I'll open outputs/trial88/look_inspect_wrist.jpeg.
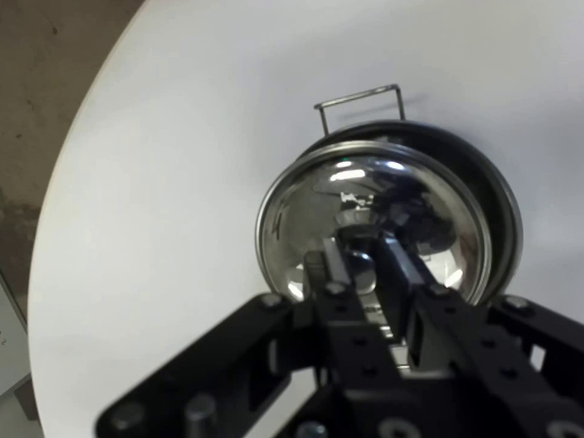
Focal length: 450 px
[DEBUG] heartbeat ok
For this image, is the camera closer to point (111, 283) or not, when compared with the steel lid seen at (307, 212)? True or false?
False.

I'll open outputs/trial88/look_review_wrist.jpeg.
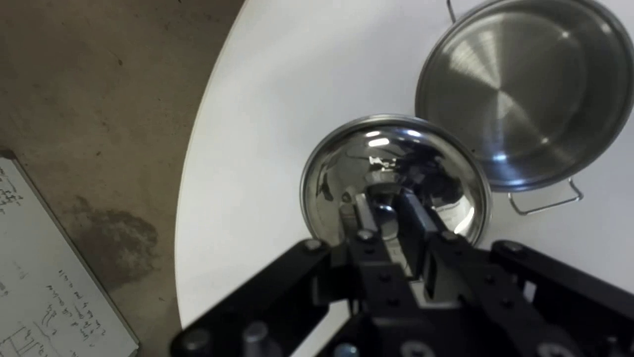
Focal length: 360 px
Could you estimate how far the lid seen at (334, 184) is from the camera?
Estimated at 194 mm.

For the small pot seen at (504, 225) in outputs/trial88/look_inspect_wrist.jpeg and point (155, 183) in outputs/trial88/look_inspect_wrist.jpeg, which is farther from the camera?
Probably point (155, 183) in outputs/trial88/look_inspect_wrist.jpeg.

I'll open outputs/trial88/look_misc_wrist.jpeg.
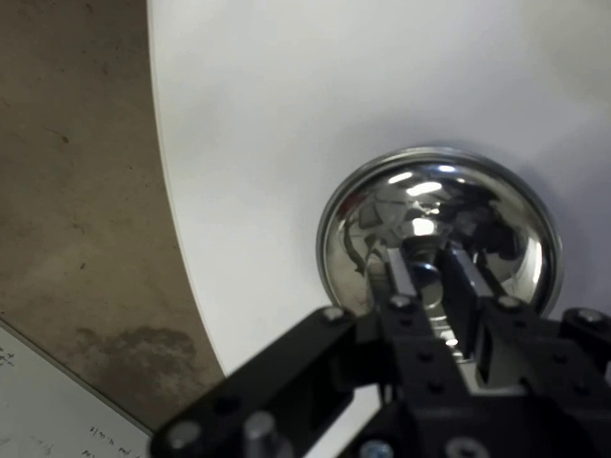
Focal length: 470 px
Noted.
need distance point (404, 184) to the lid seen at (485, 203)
32 mm

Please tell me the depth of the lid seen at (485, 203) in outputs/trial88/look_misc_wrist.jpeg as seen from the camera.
176 mm.

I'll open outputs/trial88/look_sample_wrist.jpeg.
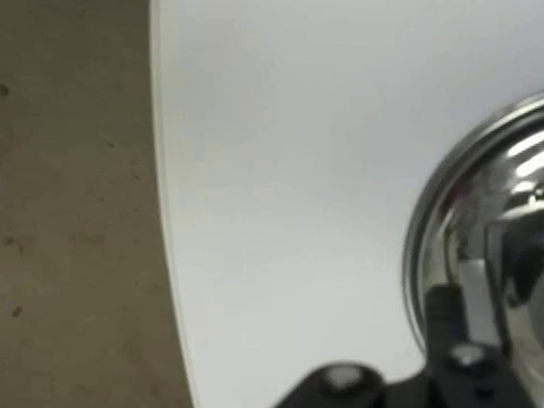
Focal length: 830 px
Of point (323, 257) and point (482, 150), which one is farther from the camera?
Point (323, 257) is farther.

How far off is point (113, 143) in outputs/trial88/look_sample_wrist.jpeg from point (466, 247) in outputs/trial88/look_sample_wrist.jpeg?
About 1015 mm apart.

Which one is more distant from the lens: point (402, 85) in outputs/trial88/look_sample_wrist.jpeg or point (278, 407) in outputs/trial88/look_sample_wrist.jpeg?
Point (402, 85) in outputs/trial88/look_sample_wrist.jpeg is further.

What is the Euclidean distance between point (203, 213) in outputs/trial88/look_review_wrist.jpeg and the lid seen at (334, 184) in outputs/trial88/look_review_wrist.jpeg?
approx 159 mm

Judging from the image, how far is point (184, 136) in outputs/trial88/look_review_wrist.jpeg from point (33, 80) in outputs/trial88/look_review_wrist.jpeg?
About 557 mm.

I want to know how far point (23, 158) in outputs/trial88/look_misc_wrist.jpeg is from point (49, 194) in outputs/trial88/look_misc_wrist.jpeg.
Estimated: 98 mm.

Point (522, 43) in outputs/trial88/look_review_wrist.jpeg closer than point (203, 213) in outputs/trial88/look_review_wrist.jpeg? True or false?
True.

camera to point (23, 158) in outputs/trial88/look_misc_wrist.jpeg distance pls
It's 1164 mm away.

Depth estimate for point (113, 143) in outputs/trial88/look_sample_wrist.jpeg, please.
Its depth is about 1161 mm.

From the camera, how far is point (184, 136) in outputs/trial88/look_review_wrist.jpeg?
Roughly 1174 mm.

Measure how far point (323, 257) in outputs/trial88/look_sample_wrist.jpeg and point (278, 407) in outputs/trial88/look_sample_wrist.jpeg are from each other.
Estimated: 95 mm.

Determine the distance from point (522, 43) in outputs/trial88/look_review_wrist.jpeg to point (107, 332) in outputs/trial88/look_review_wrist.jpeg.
Roughly 1842 mm.

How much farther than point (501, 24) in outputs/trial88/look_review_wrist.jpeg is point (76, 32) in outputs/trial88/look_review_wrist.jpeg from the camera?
That's about 930 mm.

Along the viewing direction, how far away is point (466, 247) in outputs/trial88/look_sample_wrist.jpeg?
181 mm.

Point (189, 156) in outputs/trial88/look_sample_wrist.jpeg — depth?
I'd estimate 211 mm.

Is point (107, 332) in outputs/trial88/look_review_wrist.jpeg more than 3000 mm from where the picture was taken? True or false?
False.

